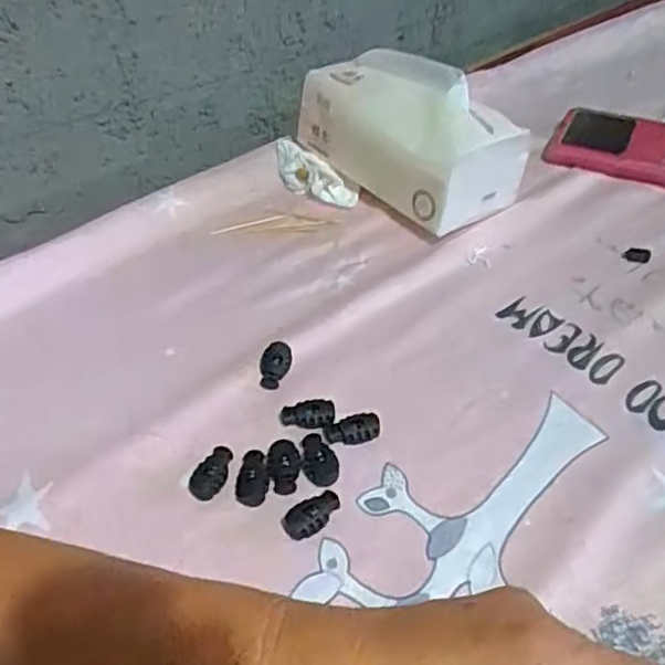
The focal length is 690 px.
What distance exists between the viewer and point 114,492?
1.166ft

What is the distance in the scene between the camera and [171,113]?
2.652ft

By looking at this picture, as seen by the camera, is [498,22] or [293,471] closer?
[293,471]

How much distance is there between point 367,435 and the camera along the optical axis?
37.1 cm

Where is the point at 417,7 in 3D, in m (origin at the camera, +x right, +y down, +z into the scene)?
(0.111, -0.427, 0.909)

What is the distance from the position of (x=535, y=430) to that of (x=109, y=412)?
237 millimetres

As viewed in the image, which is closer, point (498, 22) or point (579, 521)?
point (579, 521)

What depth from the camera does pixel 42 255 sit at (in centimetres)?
46.6

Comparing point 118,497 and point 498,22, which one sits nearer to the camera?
point 118,497

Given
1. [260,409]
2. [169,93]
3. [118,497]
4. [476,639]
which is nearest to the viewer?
[476,639]

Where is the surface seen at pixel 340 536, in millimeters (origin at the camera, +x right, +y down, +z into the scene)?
(4, 99, 335)

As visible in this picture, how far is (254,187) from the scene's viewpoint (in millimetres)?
538

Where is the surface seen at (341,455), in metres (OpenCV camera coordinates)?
(0.005, 0.065, 0.367)

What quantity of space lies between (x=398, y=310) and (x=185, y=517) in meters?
0.185

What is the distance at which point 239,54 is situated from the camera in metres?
0.812

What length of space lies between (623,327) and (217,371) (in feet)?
0.822

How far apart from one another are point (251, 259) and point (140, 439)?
0.534ft

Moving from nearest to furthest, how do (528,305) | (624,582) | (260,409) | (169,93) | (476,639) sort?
(476,639) < (624,582) < (260,409) < (528,305) < (169,93)

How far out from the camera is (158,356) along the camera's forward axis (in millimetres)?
424

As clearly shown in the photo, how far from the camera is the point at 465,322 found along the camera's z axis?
1.431 ft

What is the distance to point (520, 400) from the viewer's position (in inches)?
15.39

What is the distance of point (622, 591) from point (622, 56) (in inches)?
22.42

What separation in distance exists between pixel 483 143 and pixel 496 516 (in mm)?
250
